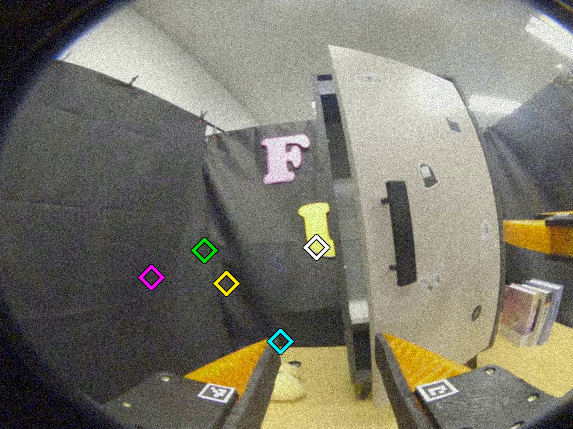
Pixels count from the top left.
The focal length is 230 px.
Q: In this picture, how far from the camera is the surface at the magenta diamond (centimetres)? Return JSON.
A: {"result_cm": 78.9}
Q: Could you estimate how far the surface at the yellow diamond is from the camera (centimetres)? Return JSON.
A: {"result_cm": 104.9}
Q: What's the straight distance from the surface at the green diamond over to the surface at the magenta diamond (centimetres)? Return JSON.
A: {"result_cm": 33.7}
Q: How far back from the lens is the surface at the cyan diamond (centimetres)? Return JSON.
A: {"result_cm": 96.3}
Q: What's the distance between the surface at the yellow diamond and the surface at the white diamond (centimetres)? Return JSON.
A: {"result_cm": 49.0}
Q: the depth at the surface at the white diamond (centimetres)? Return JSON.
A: {"result_cm": 105.8}
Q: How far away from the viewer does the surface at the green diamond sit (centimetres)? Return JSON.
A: {"result_cm": 107.6}
